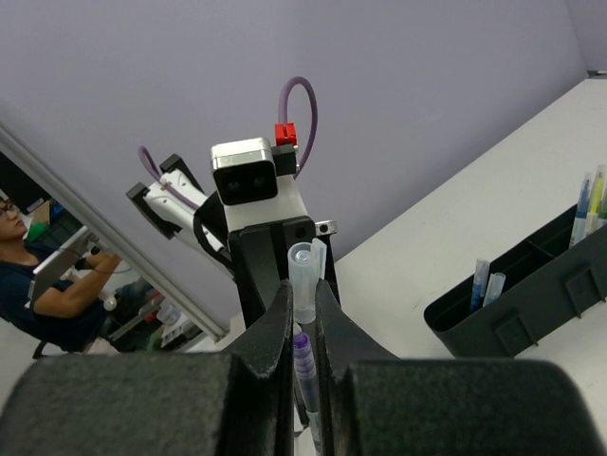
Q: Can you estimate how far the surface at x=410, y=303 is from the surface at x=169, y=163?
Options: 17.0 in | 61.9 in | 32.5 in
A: 17.0 in
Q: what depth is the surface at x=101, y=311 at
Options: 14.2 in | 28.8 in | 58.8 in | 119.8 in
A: 58.8 in
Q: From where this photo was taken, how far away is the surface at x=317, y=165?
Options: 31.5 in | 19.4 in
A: 31.5 in
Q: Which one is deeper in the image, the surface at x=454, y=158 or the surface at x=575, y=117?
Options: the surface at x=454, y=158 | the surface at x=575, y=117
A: the surface at x=454, y=158
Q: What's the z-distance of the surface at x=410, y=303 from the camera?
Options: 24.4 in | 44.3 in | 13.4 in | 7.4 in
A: 24.4 in
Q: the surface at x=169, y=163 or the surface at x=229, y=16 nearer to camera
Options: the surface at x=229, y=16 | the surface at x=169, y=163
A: the surface at x=169, y=163
